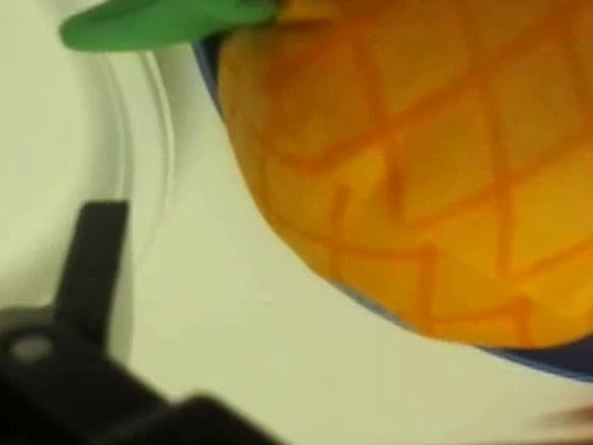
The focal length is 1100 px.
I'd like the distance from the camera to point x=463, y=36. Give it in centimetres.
19.0 cm.
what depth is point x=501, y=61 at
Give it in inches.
7.5 in.
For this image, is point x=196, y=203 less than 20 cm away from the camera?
No.
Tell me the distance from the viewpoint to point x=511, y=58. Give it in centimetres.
19.1 cm.
